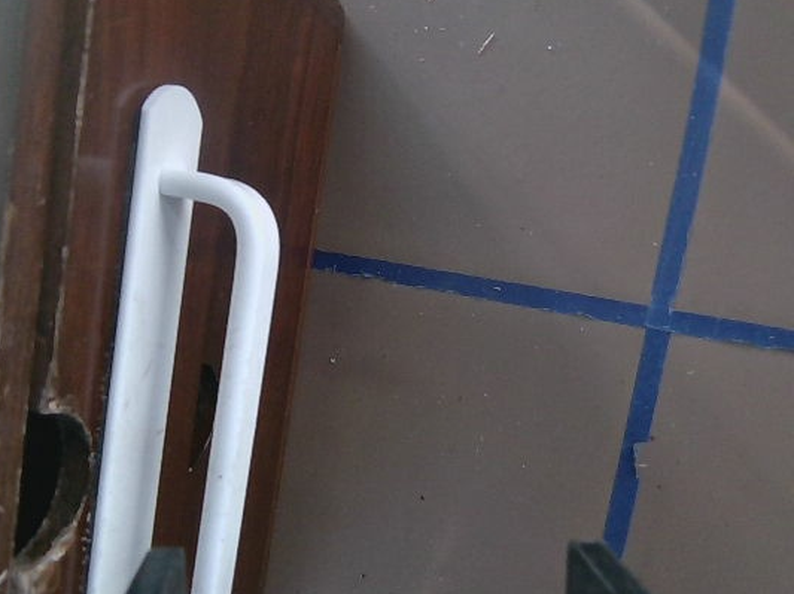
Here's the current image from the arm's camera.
What's the sideways correction so the jaws line up with the handle located at (166, 185) (centimetres)? No need to be exact.

From here, 5 centimeters left.

What's the camera depth reading for the handle located at (166, 185) (centimetres)? No need to be exact.

Roughly 19 centimeters from the viewpoint.

